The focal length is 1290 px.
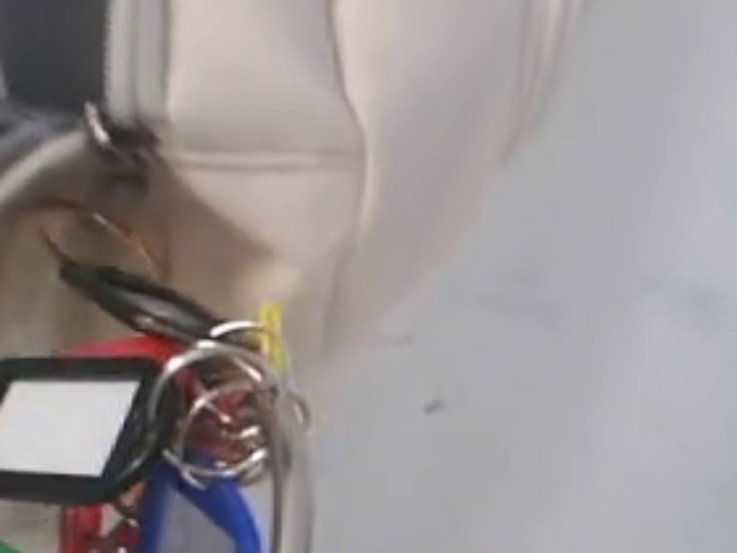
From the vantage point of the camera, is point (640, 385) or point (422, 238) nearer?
point (422, 238)

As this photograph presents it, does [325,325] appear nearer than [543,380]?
Yes

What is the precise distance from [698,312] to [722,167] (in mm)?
55

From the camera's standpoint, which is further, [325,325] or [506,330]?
[506,330]

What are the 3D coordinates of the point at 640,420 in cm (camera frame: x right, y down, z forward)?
(9.3, 5.0, 45.6)

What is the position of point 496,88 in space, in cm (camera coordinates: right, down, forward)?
(2.3, -3.4, 24.1)

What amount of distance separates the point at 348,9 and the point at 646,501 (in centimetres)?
27.3

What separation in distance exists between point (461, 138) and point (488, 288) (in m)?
0.209

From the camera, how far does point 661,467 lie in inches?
17.94

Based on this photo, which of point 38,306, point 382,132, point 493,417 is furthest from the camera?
point 493,417

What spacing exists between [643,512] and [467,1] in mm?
262

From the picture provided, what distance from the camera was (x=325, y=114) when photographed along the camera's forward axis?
0.725 ft

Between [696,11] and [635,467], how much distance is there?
6.68 inches

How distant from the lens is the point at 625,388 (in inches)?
17.95

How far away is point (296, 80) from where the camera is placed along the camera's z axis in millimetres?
220

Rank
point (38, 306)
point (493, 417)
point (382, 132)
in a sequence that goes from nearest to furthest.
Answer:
1. point (382, 132)
2. point (38, 306)
3. point (493, 417)

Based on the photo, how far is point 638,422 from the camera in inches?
17.94

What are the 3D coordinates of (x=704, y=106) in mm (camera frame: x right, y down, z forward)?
(121, -61, 488)

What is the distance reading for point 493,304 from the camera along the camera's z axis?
0.444m

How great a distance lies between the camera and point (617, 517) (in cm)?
44.6

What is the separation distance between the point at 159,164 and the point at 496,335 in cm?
23.3

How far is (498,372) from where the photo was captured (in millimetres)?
440

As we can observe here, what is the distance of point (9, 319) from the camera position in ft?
0.910
